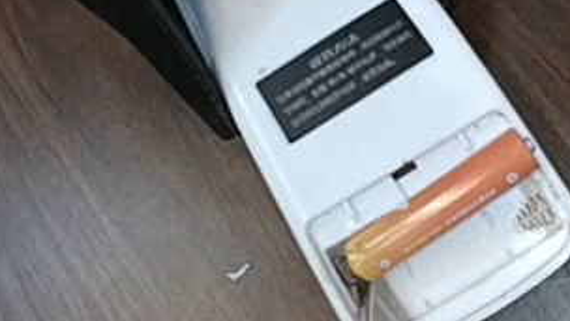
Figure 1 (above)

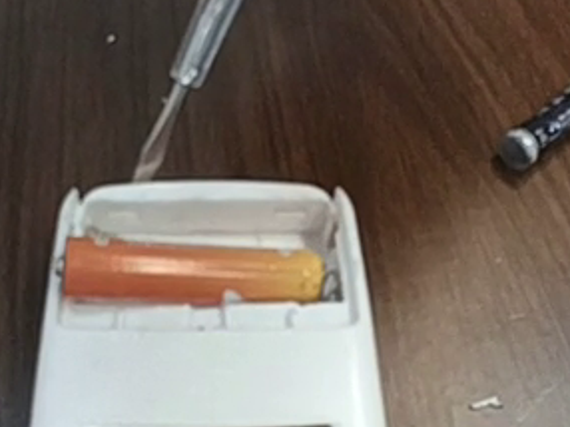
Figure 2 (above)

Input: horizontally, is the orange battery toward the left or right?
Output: left
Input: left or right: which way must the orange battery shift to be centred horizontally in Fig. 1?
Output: left
